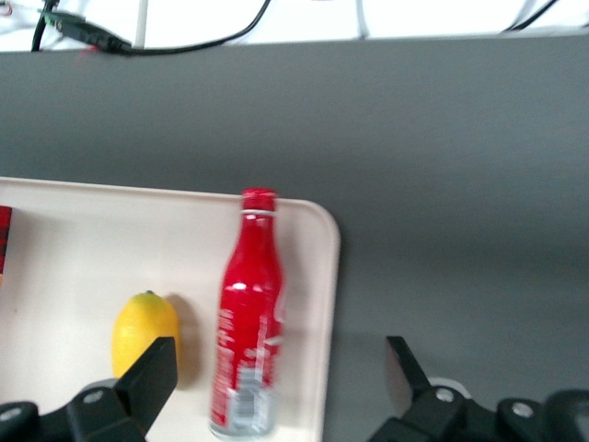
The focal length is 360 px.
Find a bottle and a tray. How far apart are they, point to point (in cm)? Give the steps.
Bottle: pixel (250, 319), depth ≈ 26.4 cm
Tray: pixel (90, 246), depth ≈ 33.9 cm
Offset in the image plane ≈ 17.2 cm
Depth offset = 33.9 - 26.4 = 7.5 cm
Distance = sqrt(offset in the image plane^2 + depth offset^2) = sqrt(17.2^2 + 7.5^2) = 18.8 cm
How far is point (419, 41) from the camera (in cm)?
31.4
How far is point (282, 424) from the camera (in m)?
0.297
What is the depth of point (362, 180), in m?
0.309
